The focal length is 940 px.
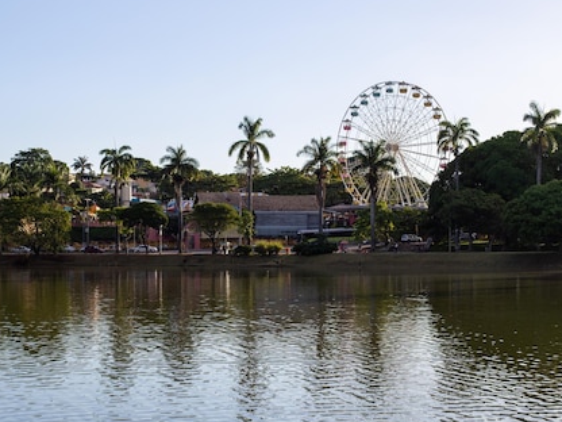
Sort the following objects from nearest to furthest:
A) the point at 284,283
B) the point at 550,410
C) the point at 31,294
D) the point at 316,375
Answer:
the point at 550,410, the point at 316,375, the point at 31,294, the point at 284,283

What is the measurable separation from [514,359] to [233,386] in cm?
1123

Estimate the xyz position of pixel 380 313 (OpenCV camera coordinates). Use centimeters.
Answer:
(544, 561, 5173)

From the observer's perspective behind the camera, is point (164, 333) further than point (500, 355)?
Yes

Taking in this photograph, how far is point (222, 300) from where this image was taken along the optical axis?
59.6 meters

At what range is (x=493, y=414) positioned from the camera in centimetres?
2462

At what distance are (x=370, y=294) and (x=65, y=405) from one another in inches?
1636

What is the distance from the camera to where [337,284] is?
75.2 m

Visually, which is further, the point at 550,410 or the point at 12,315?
the point at 12,315

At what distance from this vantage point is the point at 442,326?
4491 cm

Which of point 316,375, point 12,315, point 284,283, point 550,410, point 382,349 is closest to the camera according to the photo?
point 550,410

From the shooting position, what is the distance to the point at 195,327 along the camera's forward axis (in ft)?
145

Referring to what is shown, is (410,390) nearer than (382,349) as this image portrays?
Yes

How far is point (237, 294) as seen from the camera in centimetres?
6542

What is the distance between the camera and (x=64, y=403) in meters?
25.5

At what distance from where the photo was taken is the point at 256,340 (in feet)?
131

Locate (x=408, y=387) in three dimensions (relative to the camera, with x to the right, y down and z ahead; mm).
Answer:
(3888, 5383, 28748)

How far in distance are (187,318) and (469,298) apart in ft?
68.3

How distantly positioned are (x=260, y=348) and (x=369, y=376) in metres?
7.49

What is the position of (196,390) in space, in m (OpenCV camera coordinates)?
(-2.53, 5.37, 27.89)

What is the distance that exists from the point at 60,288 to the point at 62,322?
83.6 ft

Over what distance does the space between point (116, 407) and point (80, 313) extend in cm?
2698

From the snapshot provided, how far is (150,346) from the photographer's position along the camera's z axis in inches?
1479
